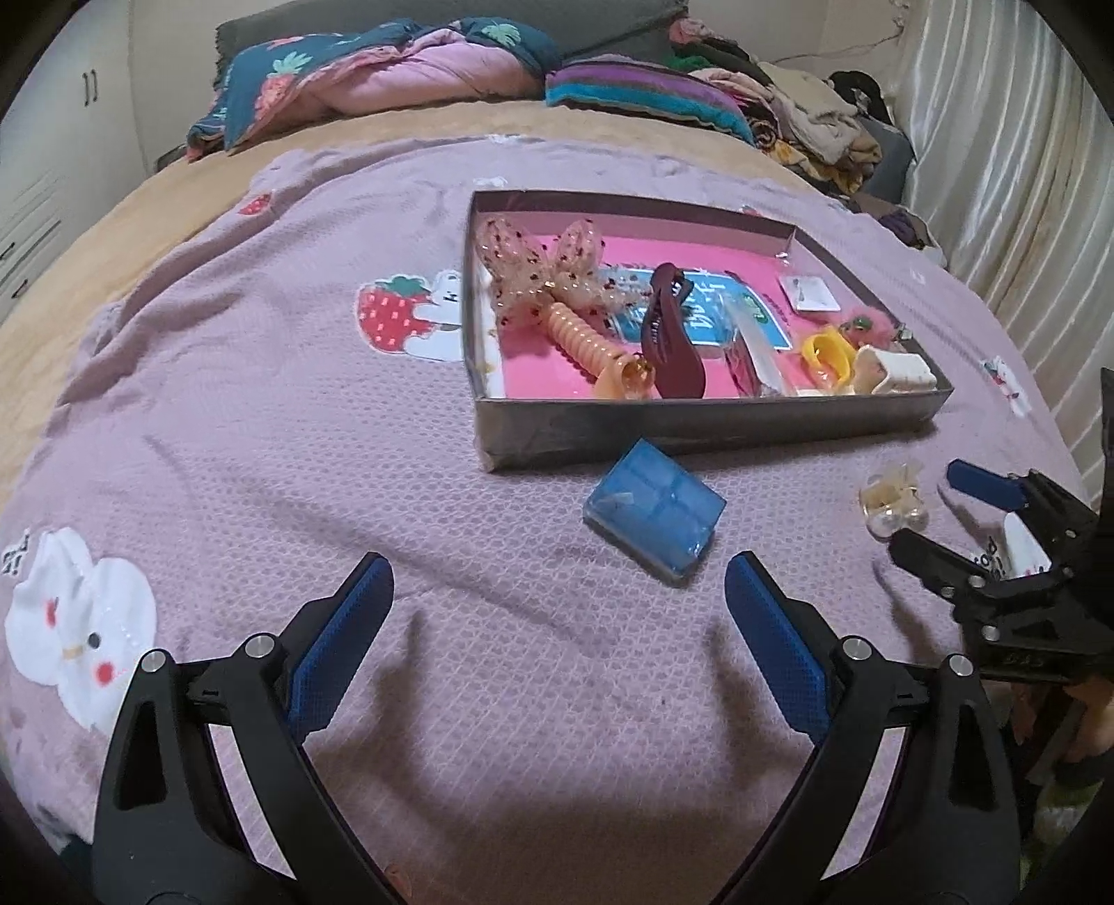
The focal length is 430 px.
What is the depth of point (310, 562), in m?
0.131
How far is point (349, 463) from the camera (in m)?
0.161
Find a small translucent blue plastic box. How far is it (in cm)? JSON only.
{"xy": [647, 504], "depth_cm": 14.2}
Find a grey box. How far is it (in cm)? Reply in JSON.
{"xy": [516, 431], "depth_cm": 15.4}
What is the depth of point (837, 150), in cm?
111.1
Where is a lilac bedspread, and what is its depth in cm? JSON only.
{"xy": [551, 724], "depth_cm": 11.3}
